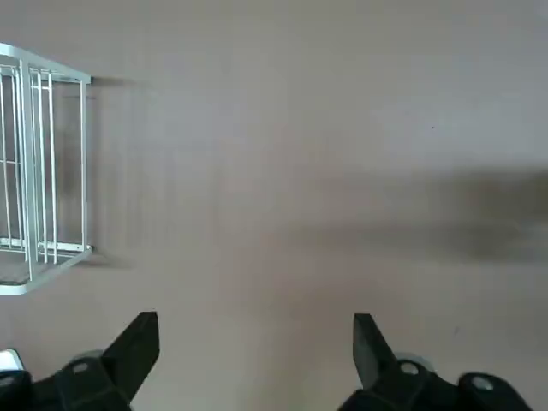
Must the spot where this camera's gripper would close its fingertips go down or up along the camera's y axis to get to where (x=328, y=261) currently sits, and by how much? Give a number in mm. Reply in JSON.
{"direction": "down", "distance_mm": 46}

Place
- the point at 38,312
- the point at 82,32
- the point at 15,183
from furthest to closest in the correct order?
the point at 38,312 → the point at 15,183 → the point at 82,32

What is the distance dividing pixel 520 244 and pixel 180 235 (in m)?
0.637

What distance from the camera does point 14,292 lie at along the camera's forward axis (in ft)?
1.443

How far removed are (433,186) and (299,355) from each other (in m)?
0.415

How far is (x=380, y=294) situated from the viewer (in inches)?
25.06

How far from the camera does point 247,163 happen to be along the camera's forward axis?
59.1cm

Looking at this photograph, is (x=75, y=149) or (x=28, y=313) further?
(x=28, y=313)

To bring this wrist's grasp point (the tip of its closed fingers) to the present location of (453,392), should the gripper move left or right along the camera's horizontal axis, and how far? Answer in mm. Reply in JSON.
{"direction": "right", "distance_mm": 59}

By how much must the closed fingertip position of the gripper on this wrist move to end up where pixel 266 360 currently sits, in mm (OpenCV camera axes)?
(-9, 251, 505)

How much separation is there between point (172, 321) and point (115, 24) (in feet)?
1.770

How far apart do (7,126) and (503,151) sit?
0.875 m

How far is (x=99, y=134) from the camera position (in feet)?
1.903

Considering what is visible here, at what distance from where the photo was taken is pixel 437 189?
60.1 centimetres

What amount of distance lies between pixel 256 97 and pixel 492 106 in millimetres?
412

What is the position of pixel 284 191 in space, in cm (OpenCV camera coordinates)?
(1.7, -3.4, 60.0)

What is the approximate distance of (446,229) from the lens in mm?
614

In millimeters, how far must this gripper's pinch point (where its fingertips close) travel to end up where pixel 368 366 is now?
57

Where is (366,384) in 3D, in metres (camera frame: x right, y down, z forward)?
(0.033, 0.064, 0.121)

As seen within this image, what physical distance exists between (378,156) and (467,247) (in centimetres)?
24.4

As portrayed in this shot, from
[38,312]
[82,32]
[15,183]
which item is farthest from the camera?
[38,312]

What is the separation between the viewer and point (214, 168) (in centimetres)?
59.2

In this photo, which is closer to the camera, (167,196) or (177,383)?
(167,196)

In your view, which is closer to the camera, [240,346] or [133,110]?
[133,110]

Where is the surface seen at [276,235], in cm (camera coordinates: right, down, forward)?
(0.1, 4.6, 61.5)

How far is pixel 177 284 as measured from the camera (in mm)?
631

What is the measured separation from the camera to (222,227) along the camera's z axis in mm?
612
